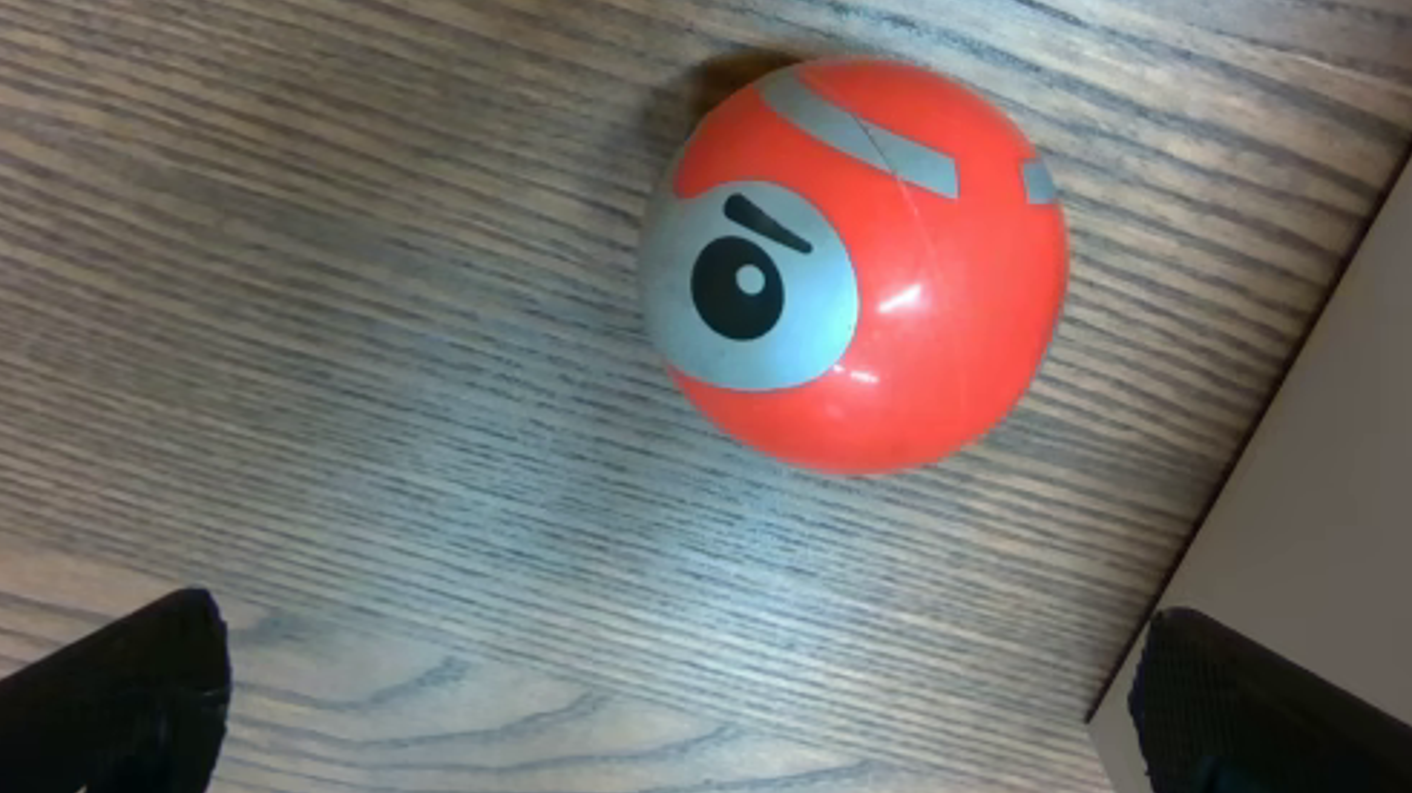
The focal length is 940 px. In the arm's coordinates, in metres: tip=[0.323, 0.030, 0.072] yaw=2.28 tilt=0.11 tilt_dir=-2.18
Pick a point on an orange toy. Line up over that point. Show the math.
Orange toy: at (852, 248)
Spot straight below the gripper: (696, 342)
Error right in the image ≈ 0.018 m
Error up in the image ≈ 0.035 m
Image right, in the arm's axes = (cos(yaw), sin(yaw)) = (cos(2.28), sin(2.28)) = (-0.651, 0.759)
Image up, in the arm's axes = (-sin(yaw), cos(yaw)) = (-0.759, -0.651)
Move = error right · image right + error up · image up = 0.018 · (-0.651, 0.759) + 0.035 · (-0.759, -0.651) = (-0.038, -0.009) m
Goal = tip + move = (0.323, 0.030) + (-0.038, -0.009) = (0.285, 0.021) m
Length of the move = √((-0.038)² + (-0.009)²) = 0.039 m
Already lined up (within 0.02 m)? 0.039 ≥ 0.02, so no
